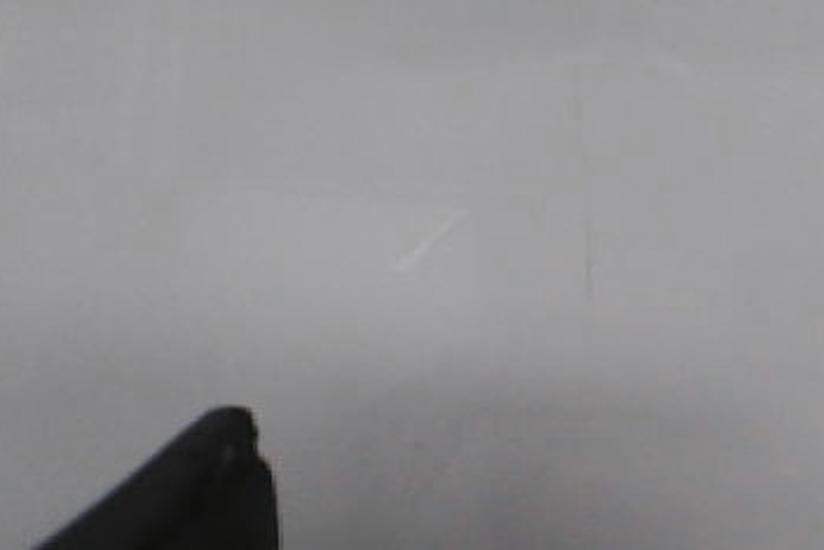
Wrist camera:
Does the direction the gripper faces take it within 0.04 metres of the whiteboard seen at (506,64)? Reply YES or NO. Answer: YES
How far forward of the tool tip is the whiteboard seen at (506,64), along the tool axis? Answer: About 195 millimetres.
